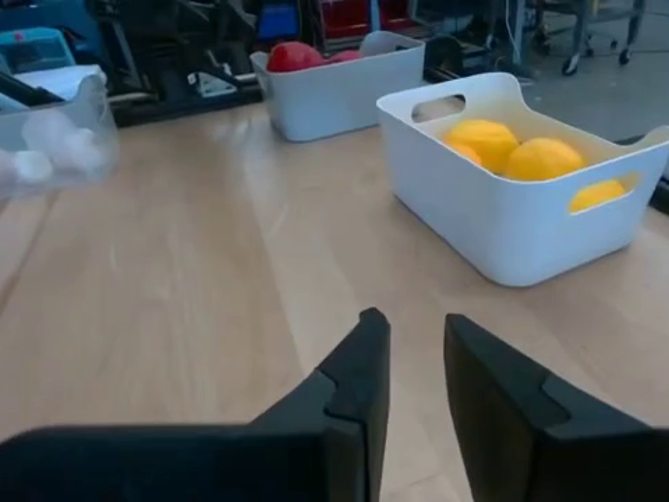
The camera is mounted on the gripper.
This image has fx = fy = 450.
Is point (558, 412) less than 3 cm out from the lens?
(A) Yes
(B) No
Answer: B
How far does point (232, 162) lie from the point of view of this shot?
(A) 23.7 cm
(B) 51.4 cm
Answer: B
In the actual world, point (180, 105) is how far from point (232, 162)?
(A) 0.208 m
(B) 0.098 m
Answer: A
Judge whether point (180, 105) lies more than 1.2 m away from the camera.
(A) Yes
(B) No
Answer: B
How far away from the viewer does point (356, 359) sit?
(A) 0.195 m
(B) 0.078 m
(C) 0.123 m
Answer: B
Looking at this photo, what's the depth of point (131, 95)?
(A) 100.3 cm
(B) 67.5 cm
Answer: B
